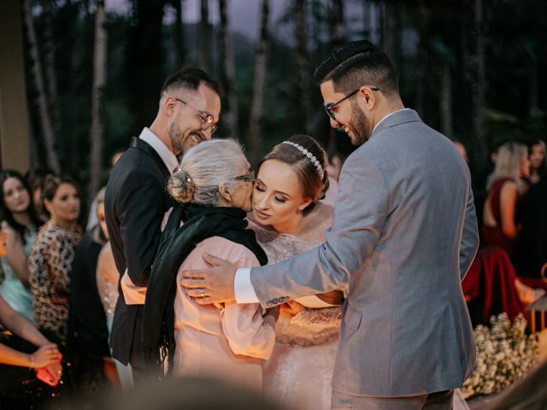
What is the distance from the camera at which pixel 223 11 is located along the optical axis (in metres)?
14.8

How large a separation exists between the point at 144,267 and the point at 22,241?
289 centimetres

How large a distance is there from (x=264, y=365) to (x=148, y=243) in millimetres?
757

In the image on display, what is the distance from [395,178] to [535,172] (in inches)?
255

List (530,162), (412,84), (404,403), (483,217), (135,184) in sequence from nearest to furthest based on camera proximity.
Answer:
(404,403) < (135,184) < (483,217) < (530,162) < (412,84)

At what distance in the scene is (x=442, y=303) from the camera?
2299 millimetres

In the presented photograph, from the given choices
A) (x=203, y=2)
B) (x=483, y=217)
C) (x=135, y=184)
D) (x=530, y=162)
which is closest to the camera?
(x=135, y=184)

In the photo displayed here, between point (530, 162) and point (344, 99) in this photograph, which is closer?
point (344, 99)

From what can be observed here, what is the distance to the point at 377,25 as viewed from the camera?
2748 cm

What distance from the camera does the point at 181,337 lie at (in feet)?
8.25

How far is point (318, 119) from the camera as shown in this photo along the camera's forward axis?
6.59 m

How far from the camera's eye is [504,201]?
573 cm

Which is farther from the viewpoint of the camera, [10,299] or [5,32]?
[5,32]

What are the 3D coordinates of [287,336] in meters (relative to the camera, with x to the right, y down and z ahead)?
(0.06, 0.58, 2.93)

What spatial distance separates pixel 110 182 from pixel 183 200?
57 centimetres

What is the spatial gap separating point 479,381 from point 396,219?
2.64m

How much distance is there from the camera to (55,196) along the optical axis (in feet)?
16.8

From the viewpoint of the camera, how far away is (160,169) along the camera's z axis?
9.87 ft

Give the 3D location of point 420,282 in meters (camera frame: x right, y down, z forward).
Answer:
(0.51, 0.27, 2.27)

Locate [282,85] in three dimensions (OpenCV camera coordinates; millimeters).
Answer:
(401, -5325, 29406)

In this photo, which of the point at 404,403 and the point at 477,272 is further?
the point at 477,272

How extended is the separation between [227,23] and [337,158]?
404 inches

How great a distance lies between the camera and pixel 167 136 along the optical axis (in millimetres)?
3176
